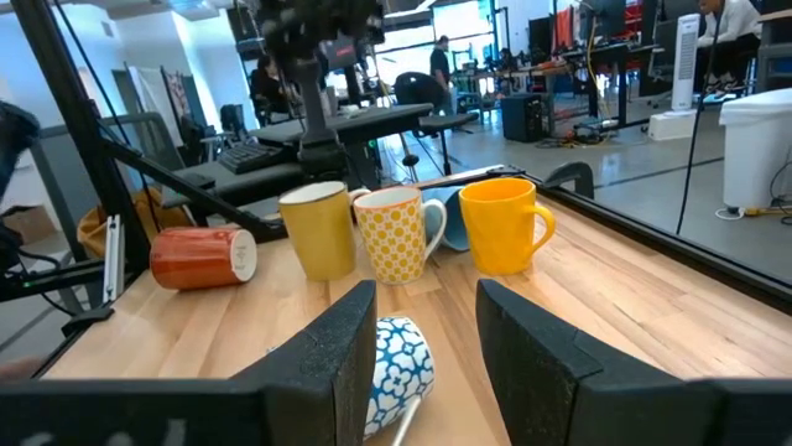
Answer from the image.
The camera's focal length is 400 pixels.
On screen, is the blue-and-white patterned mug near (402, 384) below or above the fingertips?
Below.
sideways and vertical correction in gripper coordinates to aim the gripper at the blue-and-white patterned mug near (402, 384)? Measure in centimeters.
0.5 cm to the left and 14.2 cm down.
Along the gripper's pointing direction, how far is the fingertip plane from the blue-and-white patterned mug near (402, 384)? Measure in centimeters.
12.3 cm.
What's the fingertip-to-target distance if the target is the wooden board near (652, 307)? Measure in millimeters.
359 mm.
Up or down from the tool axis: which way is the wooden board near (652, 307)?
Down.
